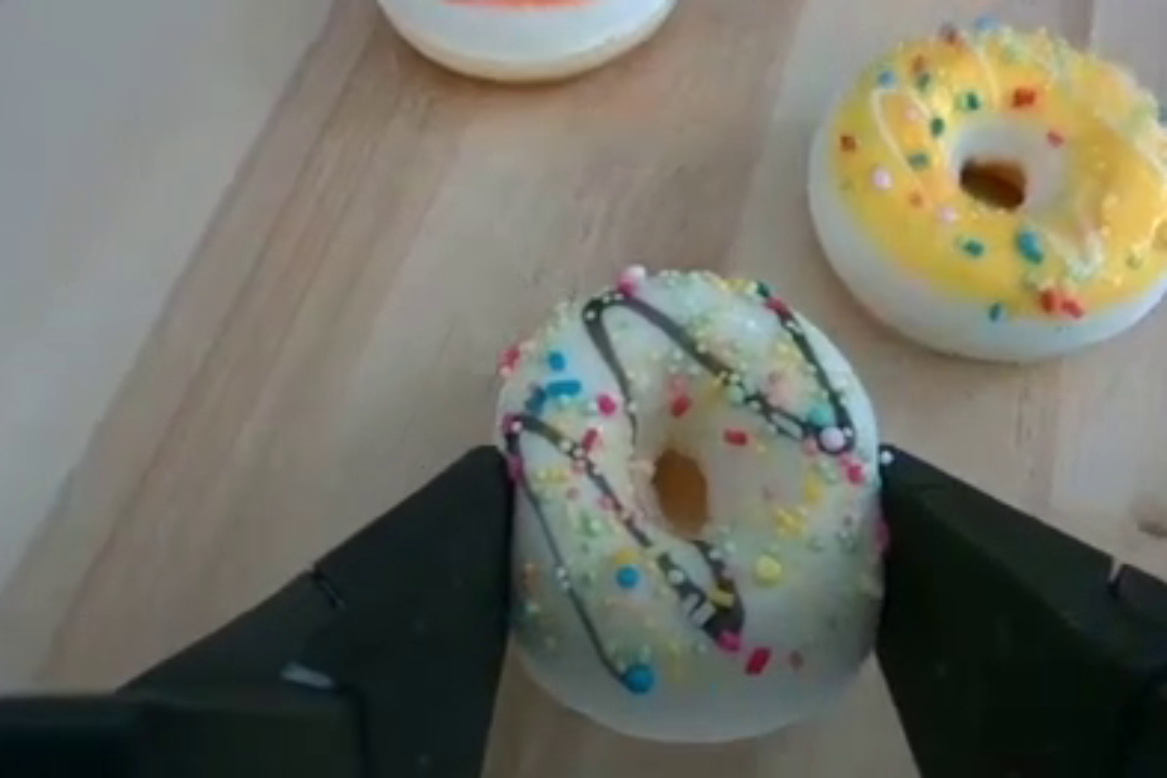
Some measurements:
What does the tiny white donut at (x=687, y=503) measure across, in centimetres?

3.5

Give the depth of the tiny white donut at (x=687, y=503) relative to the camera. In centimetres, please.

10.0

